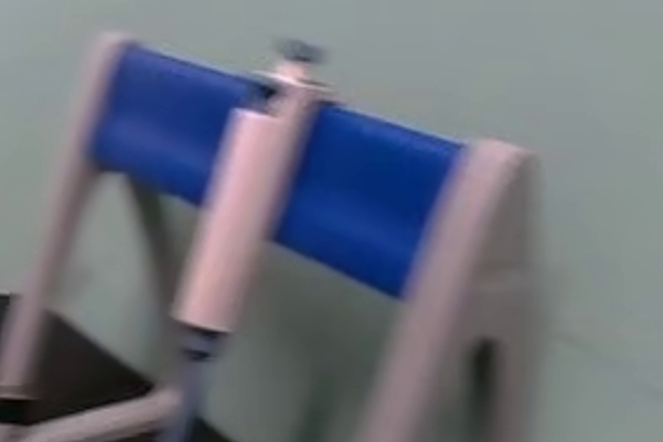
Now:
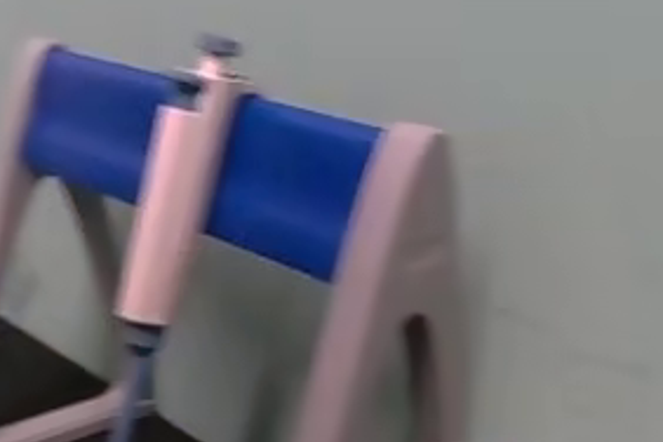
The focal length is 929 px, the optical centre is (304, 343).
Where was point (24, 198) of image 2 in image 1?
[86, 193]
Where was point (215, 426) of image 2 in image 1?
[264, 437]
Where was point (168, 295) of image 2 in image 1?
[231, 301]
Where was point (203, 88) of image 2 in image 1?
[281, 92]
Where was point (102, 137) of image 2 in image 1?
[172, 136]
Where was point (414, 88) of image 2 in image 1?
[495, 104]
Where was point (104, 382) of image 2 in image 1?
[151, 383]
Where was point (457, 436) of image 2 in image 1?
out of view
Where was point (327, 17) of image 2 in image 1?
[408, 27]
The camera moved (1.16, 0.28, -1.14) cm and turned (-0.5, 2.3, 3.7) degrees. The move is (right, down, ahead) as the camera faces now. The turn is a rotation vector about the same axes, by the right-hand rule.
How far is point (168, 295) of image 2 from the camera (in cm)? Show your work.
Match in image 1: (231, 301)
Lens distortion: small
Corrected for the turn = (231, 301) rotated by (0.5, -2.3, -3.7) degrees = (190, 299)
Disparity in x = 190 − 168 = 22 px
Pixels from centre = 190 − 304 = -114 px
Depth = (focal length × move right − pixels from centre × move ahead) / disparity = (929 × 1.16 − (-114) × (-1.14)) / 22 = (1077.64 − 129.96) / 22 = 947.68 / 22 = 43.1 cm
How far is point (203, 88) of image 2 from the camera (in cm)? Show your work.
Match in image 1: (281, 92)
Lens distortion: small
Corrected for the turn = (281, 92) rotated by (0.5, -2.3, -3.7) degrees = (227, 86)
Disparity in x = 227 − 203 = 24 px
Pixels from centre = 227 − 304 = -77 px
Depth = (focal length × move right − pixels from centre × move ahead) / disparity = (929 × 1.16 − (-77) × (-1.14)) / 24 = (1077.64 − 87.78) / 24 = 989.86 / 24 = 41.2 cm
